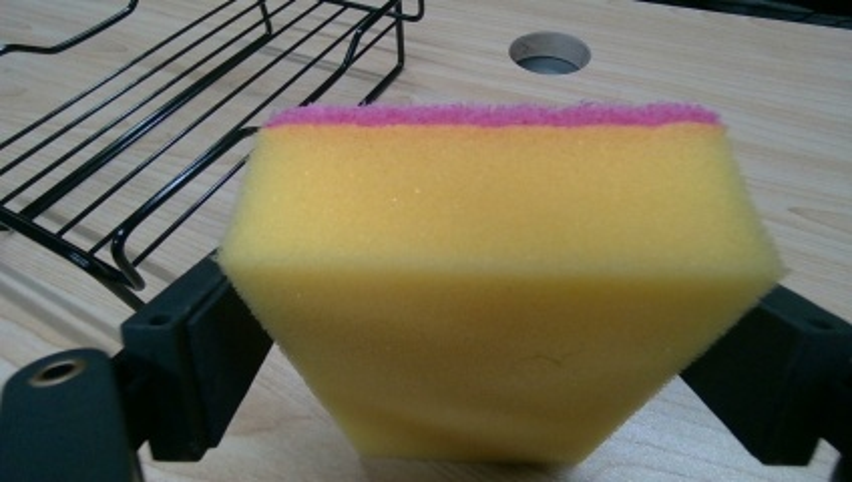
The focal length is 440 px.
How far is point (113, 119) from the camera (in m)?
0.255
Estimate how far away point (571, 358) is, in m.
0.069
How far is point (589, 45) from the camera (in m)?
0.276
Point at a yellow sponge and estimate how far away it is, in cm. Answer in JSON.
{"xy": [497, 282], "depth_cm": 5.4}
